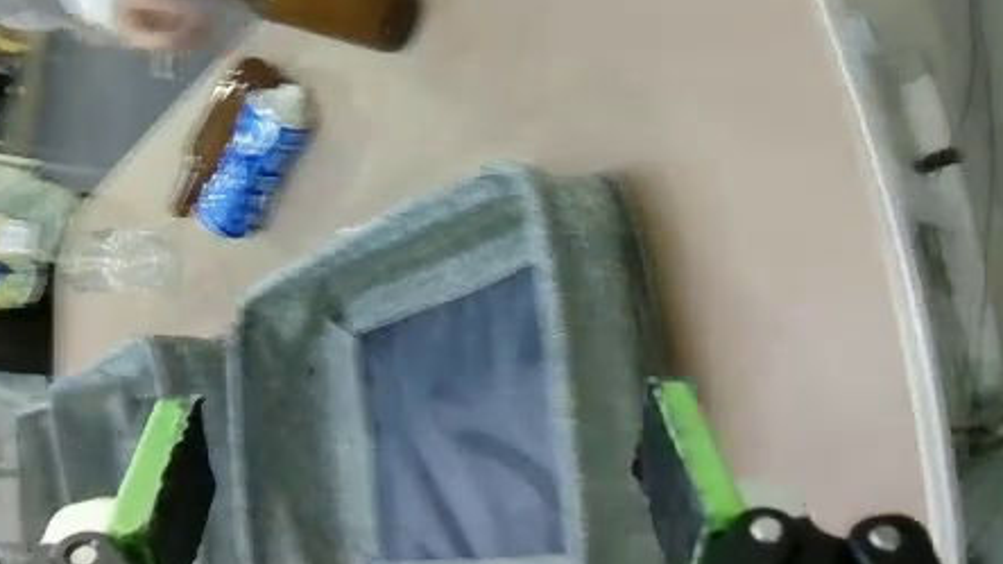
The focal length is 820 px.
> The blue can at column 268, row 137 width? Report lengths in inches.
2.1 inches
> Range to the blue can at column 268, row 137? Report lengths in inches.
25.4 inches
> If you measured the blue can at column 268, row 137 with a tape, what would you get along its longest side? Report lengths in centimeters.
14.3 centimeters
